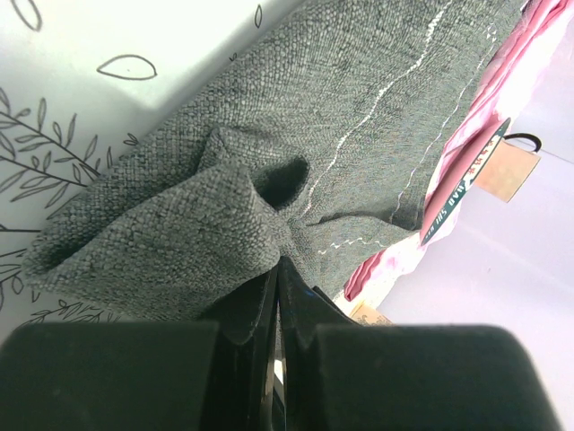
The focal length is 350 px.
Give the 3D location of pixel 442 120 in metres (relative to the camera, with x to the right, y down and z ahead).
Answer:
(0.112, -0.067, 0.241)

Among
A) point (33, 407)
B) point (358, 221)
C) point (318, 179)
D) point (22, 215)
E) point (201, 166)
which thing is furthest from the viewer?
point (358, 221)

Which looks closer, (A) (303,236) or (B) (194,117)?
(B) (194,117)

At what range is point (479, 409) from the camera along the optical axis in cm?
2.9

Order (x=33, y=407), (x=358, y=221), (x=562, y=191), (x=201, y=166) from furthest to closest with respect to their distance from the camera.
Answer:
(x=562, y=191) > (x=358, y=221) > (x=201, y=166) > (x=33, y=407)

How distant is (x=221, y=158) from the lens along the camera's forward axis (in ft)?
0.29

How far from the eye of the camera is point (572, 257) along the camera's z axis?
76.2 cm

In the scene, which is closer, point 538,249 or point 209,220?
point 209,220

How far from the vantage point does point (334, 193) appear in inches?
6.38

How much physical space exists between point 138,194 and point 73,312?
0.122 feet

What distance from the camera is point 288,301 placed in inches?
3.61

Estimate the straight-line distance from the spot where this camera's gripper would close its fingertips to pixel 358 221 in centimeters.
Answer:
7.5

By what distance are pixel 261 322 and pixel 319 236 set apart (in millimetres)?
102

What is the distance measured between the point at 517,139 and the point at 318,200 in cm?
63.7

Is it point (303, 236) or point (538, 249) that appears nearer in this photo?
point (303, 236)

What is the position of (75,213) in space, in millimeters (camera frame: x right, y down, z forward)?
(-42, -1, 71)

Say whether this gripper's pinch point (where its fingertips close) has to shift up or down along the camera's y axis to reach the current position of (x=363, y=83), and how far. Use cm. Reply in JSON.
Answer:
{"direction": "up", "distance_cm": 6.4}

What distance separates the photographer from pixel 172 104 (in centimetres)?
7.7

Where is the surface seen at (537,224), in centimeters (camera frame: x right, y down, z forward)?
(59.2, 1.4, 79.8)

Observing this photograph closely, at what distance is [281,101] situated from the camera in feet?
0.31

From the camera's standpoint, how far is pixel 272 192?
0.12 m

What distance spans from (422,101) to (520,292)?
2.611 ft

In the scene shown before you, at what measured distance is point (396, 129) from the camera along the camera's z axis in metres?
0.19

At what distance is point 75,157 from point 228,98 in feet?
0.12

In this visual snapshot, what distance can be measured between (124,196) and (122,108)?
0.062 feet

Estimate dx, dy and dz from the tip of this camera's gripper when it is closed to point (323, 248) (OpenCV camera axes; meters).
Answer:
(0.025, -0.002, 0.041)

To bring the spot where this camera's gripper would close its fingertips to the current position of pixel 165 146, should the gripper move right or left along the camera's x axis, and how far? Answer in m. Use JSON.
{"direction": "left", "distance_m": 0.024}
